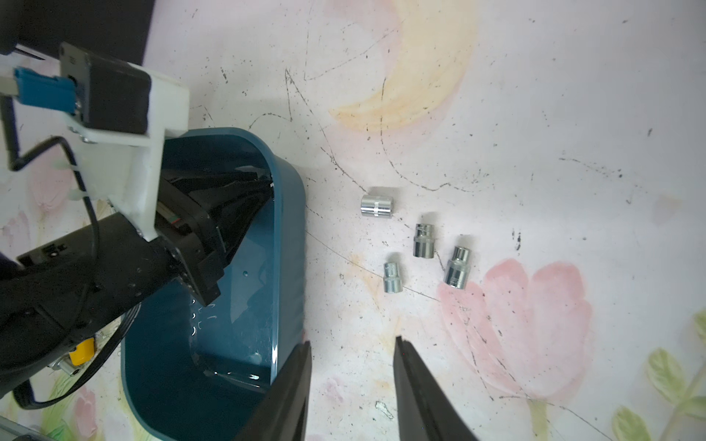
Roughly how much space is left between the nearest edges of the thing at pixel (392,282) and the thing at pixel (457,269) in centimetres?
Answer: About 3.4 centimetres.
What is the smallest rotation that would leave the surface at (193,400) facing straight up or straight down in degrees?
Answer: About 85 deg.
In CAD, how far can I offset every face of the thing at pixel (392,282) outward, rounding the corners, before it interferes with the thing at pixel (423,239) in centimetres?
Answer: About 1.8 centimetres.
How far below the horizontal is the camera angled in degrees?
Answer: About 74 deg.
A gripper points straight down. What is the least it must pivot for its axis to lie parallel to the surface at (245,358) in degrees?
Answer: About 88 deg.
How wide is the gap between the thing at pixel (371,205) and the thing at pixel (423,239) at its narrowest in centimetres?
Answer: About 2.3 centimetres.
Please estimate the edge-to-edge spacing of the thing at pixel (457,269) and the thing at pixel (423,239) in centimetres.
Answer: About 1.3 centimetres.
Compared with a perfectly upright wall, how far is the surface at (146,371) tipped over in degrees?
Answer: About 9 deg.
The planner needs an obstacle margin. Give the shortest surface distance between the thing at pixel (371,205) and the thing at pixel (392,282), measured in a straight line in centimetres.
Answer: About 3.7 centimetres.
